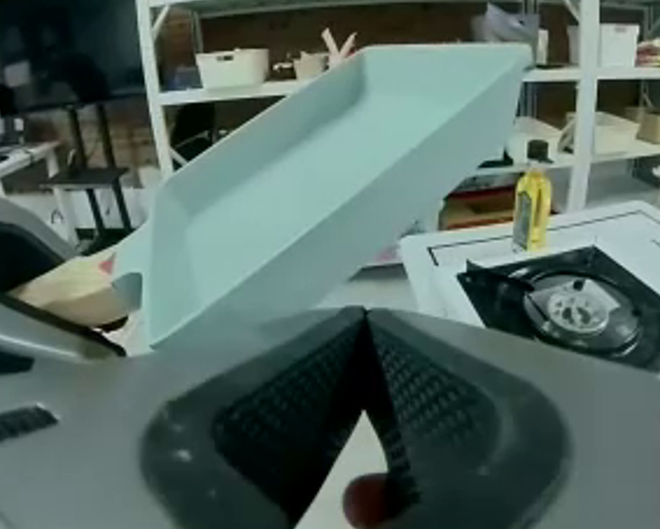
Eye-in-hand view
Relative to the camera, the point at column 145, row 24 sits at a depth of 118.4 centimeters.
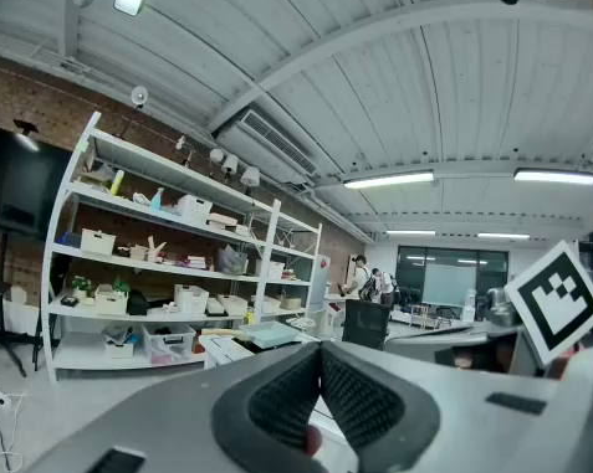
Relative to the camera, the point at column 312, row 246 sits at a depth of 334.8 centimeters.
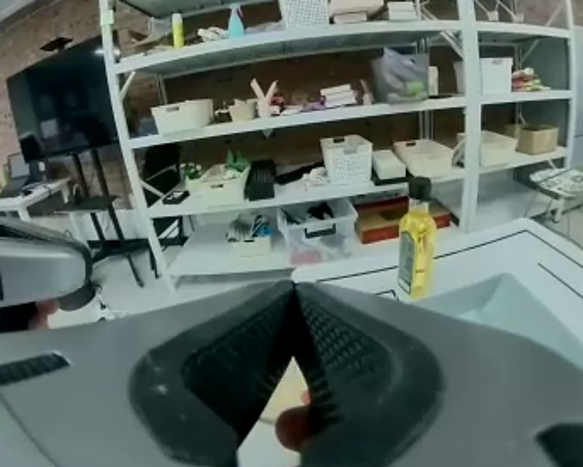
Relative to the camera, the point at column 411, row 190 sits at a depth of 36.1 centimeters.
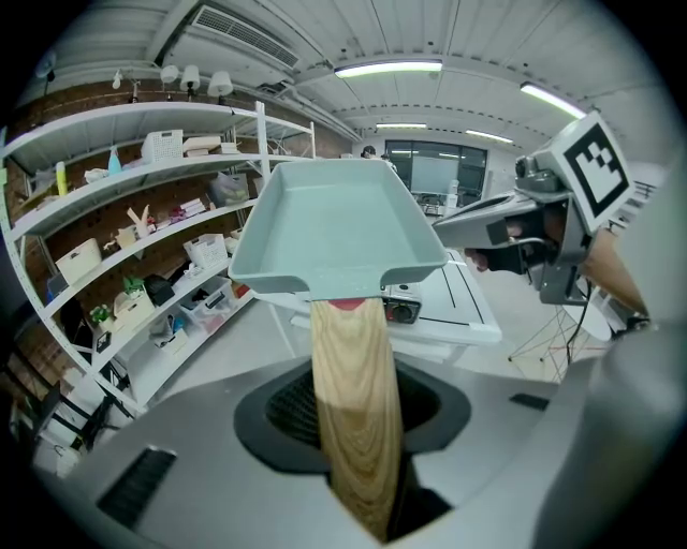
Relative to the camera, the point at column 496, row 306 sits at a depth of 164.8 centimeters.
